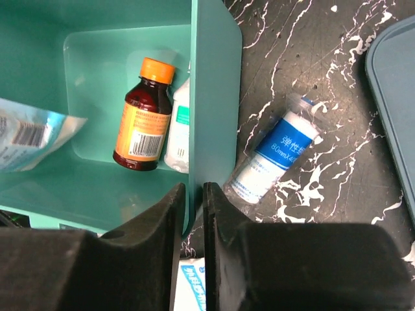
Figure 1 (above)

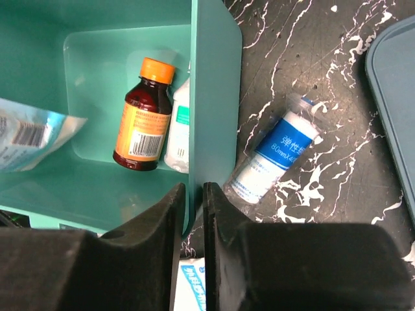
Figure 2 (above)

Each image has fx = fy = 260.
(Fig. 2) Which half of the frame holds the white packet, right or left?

Left

